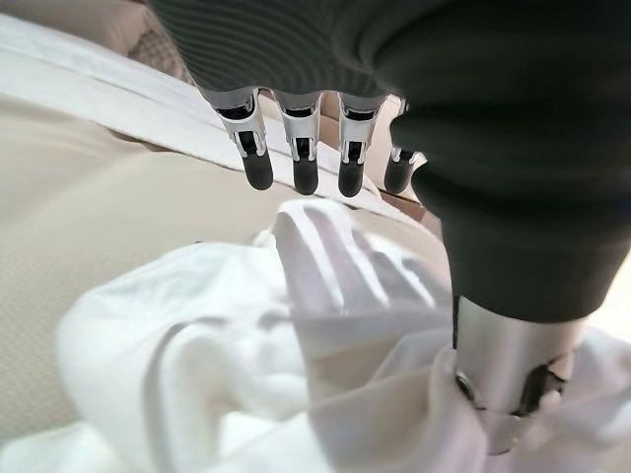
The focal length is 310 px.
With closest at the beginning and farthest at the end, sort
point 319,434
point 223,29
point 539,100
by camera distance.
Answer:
point 539,100
point 223,29
point 319,434

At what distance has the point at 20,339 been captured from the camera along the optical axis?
137mm

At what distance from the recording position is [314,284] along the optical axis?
17.8 centimetres

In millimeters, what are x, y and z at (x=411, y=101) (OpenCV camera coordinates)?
(18, -30, 61)

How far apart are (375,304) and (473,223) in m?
0.12

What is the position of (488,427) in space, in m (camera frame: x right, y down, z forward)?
(0.045, 0.047, 0.084)

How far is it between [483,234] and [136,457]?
0.423 ft

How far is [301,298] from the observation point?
170mm

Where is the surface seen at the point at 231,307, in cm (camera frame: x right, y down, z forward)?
(-4.5, 2.6, 15.3)

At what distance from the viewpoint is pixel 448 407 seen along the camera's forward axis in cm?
8.2

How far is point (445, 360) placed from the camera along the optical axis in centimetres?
8.6

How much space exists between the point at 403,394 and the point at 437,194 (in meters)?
0.07

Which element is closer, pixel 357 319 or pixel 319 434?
pixel 319 434

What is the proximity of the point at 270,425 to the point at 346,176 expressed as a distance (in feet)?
0.41

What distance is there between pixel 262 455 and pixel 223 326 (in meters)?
0.06

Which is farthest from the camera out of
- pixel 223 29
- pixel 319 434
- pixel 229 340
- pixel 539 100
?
pixel 229 340

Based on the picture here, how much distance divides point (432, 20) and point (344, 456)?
0.11 metres

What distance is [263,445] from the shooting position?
10.0 centimetres

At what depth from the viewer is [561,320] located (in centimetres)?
6.5

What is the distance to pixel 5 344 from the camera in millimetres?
133

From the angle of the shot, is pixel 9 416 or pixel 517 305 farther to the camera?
pixel 9 416

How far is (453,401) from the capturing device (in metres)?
0.08
